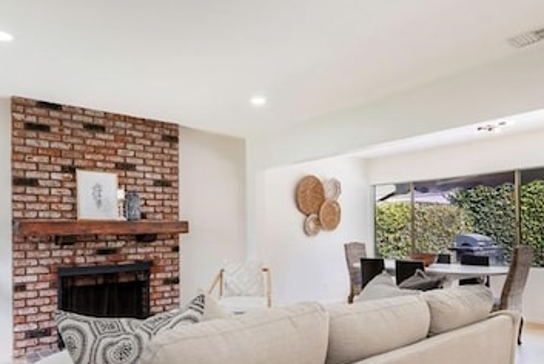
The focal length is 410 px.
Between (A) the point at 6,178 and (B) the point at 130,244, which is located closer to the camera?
(A) the point at 6,178

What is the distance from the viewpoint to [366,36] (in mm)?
2883

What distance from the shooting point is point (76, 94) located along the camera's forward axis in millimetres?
3673

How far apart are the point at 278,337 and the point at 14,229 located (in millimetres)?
3333

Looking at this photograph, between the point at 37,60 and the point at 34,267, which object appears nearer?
the point at 37,60

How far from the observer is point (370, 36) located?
9.48ft

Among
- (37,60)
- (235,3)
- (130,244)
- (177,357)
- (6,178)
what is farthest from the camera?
(130,244)

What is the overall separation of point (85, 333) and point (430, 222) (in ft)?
19.9

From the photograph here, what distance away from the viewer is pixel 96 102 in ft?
12.8

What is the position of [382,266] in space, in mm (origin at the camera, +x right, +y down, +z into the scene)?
(1230, 978, 4745)

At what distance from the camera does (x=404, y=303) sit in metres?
1.80

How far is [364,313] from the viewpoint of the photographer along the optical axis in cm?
161

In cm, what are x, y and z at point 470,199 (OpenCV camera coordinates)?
(273, 29, 608)

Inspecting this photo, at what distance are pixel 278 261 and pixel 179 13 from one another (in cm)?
398

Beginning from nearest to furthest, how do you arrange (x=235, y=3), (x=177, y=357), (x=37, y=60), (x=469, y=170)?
(x=177, y=357)
(x=235, y=3)
(x=37, y=60)
(x=469, y=170)

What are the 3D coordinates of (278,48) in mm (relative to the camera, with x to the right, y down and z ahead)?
(20, -891, 2971)

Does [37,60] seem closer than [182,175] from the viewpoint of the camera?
Yes

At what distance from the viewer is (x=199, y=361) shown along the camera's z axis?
1.06m

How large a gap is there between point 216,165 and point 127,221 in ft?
4.90

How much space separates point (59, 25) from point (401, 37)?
7.09 feet

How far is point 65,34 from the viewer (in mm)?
2610

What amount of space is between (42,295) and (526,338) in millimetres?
4993

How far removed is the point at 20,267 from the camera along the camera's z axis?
356 cm
